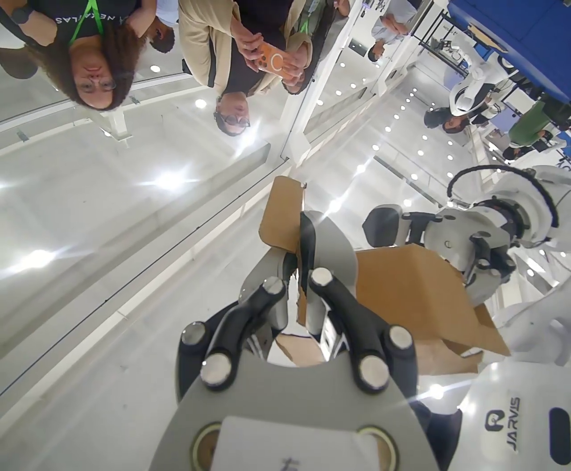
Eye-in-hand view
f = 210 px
Input: Which of point (x=123, y=437) and point (x=305, y=249) is the camera farther from?
Output: point (x=123, y=437)
Input: Does point (x=164, y=81) appear deeper in the image than point (x=409, y=174)? Answer yes or no.
Output: No.
Input: Find out if point (x=99, y=125) is farther than 2 meters from the camera
Answer yes or no.
Output: Yes.
Input: I want to know how far point (x=123, y=437) is from point (x=75, y=214). Measure in m. Round it.
Output: 3.1
Input: I need to know: is point (x=328, y=225) over 0.09 meters from the camera? Answer yes or no.
Output: Yes.
Input: Can you tell how far point (x=75, y=214) is from the camera? Measure in m. Round it.
Output: 2.9
Input: What is the direct line distance between point (x=164, y=81) and point (x=409, y=174)? Measure in m. Round it.
Output: 5.8
Input: I'd like to know the distance between point (x=328, y=225) and point (x=99, y=125). Measure in m. Round it.
Output: 4.6
